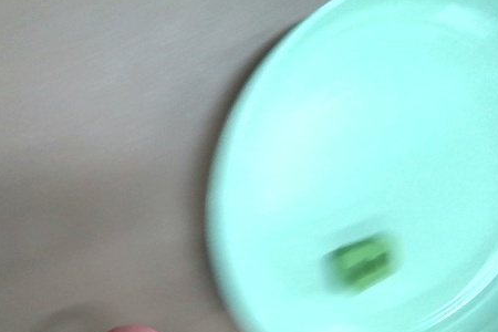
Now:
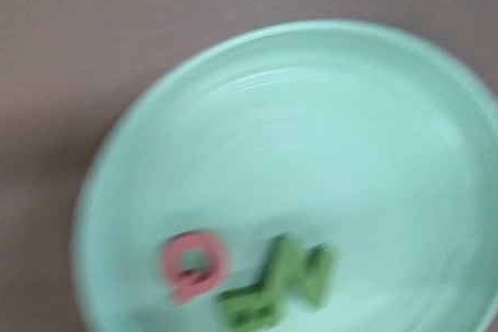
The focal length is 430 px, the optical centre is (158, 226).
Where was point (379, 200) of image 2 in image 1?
[467, 144]
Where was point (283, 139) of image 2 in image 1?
[382, 93]
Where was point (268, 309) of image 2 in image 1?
[381, 260]
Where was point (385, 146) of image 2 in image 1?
[470, 92]
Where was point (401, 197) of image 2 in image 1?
[486, 139]
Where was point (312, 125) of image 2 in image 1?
[407, 77]
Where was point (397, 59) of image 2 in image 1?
[487, 5]
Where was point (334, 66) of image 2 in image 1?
[426, 19]
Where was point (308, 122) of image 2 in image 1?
[403, 74]
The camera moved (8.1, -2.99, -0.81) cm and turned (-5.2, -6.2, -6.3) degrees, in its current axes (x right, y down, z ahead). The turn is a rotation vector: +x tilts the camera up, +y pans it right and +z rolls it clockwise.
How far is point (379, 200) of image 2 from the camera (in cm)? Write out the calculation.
In image 1: (467, 144)
Lens distortion: small
Corrected for the turn = (467, 144) rotated by (5.2, 6.2, 6.3) degrees = (562, 135)
Shift in x = 562 - 379 = 183 px
Pixels from centre = 562 - 158 = 404 px
Depth = (focal length * move right - pixels from centre * move ahead) / shift = (430 * 8.1 - 404 * (-0.81)) / 183 = (3483 - (-327.24)) / 183 = 3810.24 / 183 = 20.8 cm
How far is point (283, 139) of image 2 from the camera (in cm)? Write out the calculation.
In image 1: (382, 93)
Lens distortion: small
Corrected for the turn = (382, 93) rotated by (5.2, 6.2, 6.3) degrees = (471, 69)
Shift in x = 471 - 283 = 188 px
Pixels from centre = 471 - 158 = 313 px
Depth = (focal length * move right - pixels from centre * move ahead) / shift = (430 * 8.1 - 313 * (-0.81)) / 188 = (3483 - (-253.53)) / 188 = 3736.53 / 188 = 19.9 cm
